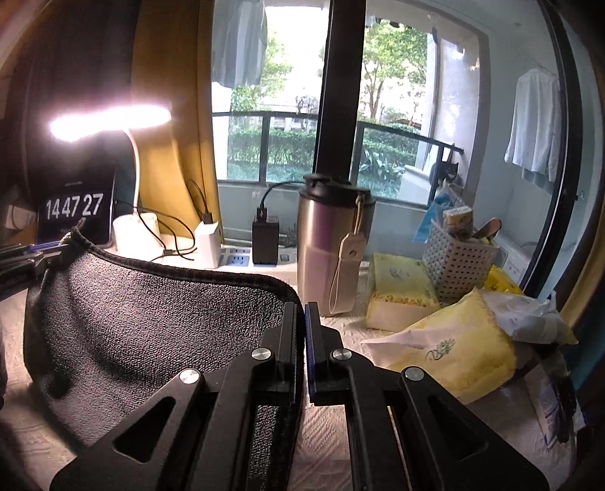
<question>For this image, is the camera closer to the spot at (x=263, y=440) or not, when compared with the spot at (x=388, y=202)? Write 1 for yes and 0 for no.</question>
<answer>1</answer>
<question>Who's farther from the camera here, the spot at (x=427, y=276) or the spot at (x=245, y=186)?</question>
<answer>spot at (x=245, y=186)</answer>
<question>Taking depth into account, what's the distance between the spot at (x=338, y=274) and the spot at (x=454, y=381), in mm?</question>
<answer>161</answer>
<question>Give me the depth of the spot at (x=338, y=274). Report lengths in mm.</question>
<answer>248</answer>
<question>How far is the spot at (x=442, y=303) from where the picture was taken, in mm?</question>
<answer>298</answer>
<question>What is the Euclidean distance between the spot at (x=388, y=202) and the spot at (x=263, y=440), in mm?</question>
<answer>2205</answer>
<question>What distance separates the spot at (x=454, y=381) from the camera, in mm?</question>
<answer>126</answer>
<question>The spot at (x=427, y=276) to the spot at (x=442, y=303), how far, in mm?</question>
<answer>57</answer>
